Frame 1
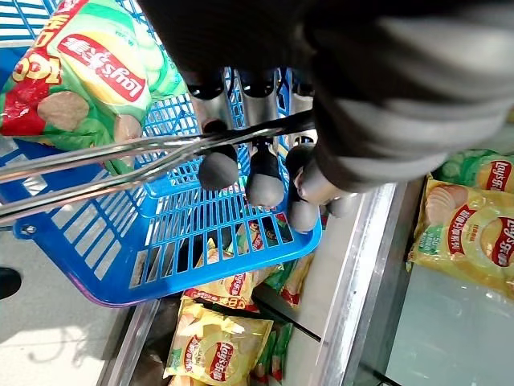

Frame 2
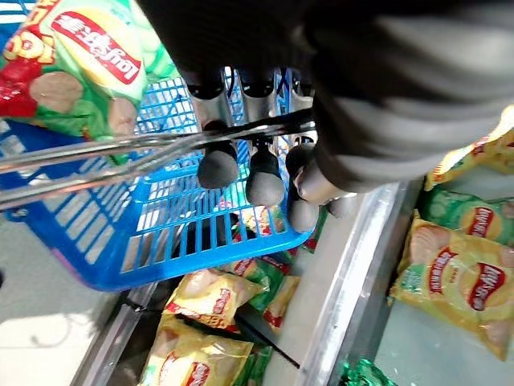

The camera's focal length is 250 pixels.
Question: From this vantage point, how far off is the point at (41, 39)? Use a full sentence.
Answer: Relative to the camera, the point at (41, 39) sits at a depth of 19.0 centimetres.

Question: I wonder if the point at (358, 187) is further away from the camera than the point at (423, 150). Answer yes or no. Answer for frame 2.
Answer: Yes.

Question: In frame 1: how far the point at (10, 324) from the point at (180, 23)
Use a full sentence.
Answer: Measured point to point, the point at (10, 324) and the point at (180, 23) are 88.1 centimetres apart.

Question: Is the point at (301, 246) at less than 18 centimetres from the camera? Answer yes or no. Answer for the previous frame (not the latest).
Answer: No.

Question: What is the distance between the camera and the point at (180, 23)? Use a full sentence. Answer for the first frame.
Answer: The camera is separated from the point at (180, 23) by 6.6 centimetres.

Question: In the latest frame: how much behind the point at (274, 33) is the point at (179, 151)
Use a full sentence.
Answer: Relative to the camera, the point at (179, 151) is deeper than the point at (274, 33) by 4.9 centimetres.

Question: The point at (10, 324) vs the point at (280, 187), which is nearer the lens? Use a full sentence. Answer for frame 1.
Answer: Between the point at (10, 324) and the point at (280, 187), the one more in the foreground is the point at (280, 187).

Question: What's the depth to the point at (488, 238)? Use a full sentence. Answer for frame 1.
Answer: The distance from the camera to the point at (488, 238) is 42.5 centimetres.

